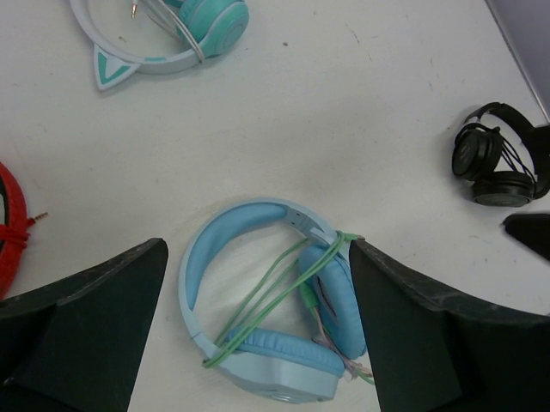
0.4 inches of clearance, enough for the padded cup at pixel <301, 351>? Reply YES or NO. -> NO
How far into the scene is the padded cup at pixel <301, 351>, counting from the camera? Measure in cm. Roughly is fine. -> 29 centimeters
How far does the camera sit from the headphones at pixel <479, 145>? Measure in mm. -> 425 millimeters
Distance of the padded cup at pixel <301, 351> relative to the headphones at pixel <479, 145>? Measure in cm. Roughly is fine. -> 34 centimeters
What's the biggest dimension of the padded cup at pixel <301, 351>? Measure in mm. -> 93 millimeters
